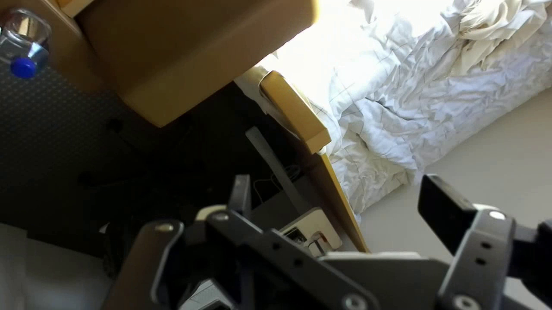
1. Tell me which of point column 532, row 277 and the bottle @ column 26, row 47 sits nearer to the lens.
point column 532, row 277
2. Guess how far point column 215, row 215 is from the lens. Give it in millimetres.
approximately 115 millimeters
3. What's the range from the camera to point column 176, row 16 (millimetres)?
approximately 643 millimeters
